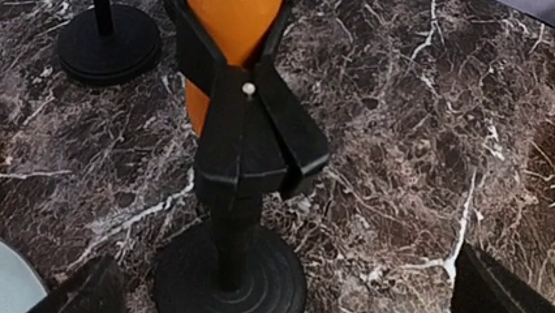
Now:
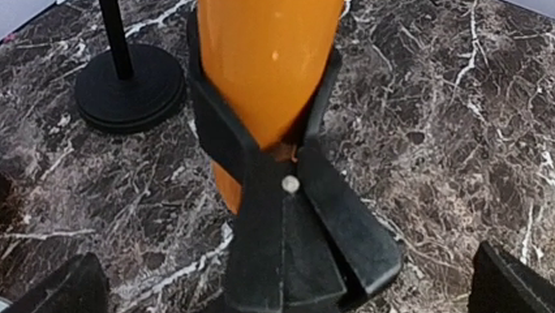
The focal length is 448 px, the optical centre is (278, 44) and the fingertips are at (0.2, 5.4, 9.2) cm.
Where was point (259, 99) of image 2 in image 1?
[229, 27]
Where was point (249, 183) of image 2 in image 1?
[217, 85]
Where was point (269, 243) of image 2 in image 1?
[230, 129]
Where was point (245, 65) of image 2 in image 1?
out of view
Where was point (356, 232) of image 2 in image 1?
[296, 126]
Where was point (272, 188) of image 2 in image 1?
[235, 90]
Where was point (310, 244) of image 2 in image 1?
[261, 133]
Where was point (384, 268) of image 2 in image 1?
[317, 155]
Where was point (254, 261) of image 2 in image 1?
[218, 142]
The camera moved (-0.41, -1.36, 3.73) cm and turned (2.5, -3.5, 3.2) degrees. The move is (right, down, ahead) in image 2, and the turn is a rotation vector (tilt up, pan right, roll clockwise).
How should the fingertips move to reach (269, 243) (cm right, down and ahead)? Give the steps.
Match in image 1: (230, 129)
Lens distortion: too large to triangulate
Depth by eye: about 8.8 cm
Right of the camera: about -0.2 cm
Down from the camera: about 4.2 cm
Offset = (right, down, depth) - fingertips = (-0.2, 4.2, 8.8) - (0.2, 5.4, 9.2) = (-0.4, -1.2, -0.4) cm
Is that point where the fingertips would close? maybe
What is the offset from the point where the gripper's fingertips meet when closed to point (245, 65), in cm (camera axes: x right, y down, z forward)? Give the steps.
Match in image 1: out of view, so can't triangulate
Depth by eye: about 9.7 cm
Right of the camera = (x - centre x) * depth / focal length = (245 - 278) * 9.7 / 448 = -0.7 cm
Down from the camera = (y - centre y) * depth / focal length = (65 - 44) * 9.7 / 448 = 0.5 cm
Offset = (right, down, depth) - fingertips = (-0.7, 0.5, 9.7) - (0.2, 5.4, 9.2) = (-0.9, -4.9, 0.5) cm
Is that point where the fingertips would close? no
